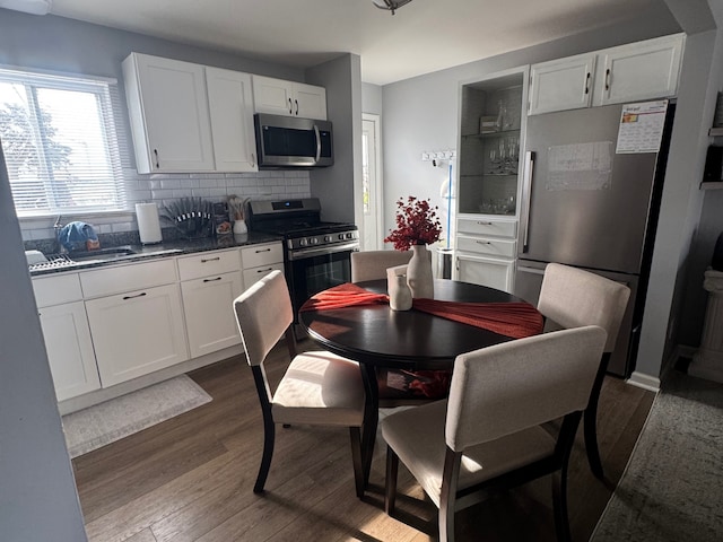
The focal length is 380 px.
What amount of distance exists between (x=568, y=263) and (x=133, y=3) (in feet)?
10.8

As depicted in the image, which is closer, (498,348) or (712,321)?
(498,348)

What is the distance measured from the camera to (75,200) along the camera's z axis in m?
2.67

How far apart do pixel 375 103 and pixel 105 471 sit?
14.1 feet

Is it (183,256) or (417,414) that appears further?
(183,256)

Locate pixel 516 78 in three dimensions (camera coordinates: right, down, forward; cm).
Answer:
(124, -153, 302)

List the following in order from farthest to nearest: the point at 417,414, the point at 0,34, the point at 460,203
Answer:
the point at 460,203
the point at 0,34
the point at 417,414

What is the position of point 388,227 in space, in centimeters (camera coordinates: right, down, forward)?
(34, -56, 487)

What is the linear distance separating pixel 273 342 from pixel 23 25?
2594mm

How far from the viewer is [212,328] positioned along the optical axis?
2840 millimetres

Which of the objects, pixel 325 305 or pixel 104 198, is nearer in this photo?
pixel 325 305

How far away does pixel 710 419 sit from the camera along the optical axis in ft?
7.00

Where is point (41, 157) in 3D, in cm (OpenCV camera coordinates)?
(-213, -75, 252)

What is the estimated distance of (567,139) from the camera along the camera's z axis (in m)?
2.56

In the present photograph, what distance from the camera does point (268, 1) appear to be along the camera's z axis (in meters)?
2.34

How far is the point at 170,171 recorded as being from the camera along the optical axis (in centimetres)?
279

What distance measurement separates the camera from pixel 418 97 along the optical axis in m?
4.25

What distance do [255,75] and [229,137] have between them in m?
0.61

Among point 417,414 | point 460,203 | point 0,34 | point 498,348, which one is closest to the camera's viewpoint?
point 498,348

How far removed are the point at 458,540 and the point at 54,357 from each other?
230 centimetres

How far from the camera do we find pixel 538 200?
109 inches

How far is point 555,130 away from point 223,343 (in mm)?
2867

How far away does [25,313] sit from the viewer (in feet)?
2.02
